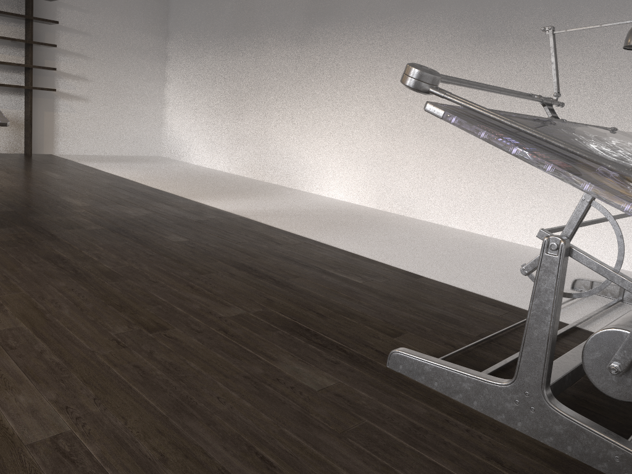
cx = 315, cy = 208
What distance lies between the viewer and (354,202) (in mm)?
5466

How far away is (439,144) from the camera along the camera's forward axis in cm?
475

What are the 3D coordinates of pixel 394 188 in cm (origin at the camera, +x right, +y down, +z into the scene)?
(74, -19, 511)

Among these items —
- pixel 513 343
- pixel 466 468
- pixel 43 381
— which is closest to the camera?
pixel 466 468

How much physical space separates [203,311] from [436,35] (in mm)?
3459

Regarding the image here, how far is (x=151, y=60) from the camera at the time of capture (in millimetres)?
7704

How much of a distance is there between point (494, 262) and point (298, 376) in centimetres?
220

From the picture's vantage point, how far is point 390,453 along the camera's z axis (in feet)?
4.66

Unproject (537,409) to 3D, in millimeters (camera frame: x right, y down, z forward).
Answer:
(626, 567, 1541)

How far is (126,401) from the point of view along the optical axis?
5.05 feet

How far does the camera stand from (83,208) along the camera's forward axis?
3.98 meters

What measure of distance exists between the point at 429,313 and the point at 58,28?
20.6 ft

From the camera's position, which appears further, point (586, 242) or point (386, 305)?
point (586, 242)

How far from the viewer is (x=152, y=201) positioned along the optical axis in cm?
451

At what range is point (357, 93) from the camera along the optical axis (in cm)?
536

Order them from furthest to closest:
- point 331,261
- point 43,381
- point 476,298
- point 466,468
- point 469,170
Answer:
point 469,170 → point 331,261 → point 476,298 → point 43,381 → point 466,468

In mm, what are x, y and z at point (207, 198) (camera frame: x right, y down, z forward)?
(-977, -90, 4930)

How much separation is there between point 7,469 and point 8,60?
21.1 feet

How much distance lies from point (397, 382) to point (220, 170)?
5.54m

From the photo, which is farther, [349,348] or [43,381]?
[349,348]

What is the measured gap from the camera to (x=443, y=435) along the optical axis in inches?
60.0

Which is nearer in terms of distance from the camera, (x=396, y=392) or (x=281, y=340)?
(x=396, y=392)

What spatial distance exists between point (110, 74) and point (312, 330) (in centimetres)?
628
